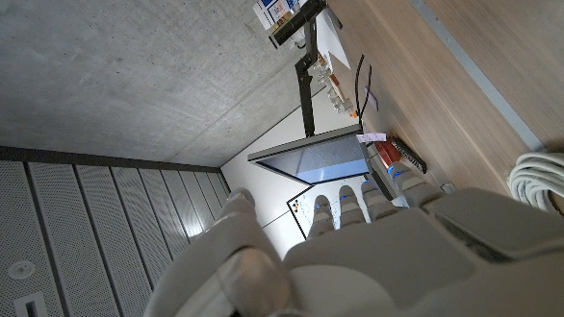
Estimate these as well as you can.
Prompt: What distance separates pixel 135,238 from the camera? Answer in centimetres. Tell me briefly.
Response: The camera sees pixel 135,238 at a depth of 140.1 centimetres.

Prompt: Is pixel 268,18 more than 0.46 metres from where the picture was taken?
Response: Yep

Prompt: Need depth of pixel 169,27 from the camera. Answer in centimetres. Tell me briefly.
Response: Looking through the camera, pixel 169,27 is about 106.9 centimetres away.

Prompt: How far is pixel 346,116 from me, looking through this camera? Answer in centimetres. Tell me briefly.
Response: Relative to the camera, pixel 346,116 sits at a depth of 226.4 centimetres.

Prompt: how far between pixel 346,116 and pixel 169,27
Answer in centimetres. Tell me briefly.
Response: Measured in 3D, the distance from pixel 346,116 to pixel 169,27 is 171.9 centimetres.

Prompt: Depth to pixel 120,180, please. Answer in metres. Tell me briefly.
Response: Pixel 120,180 is at a depth of 1.547 metres.

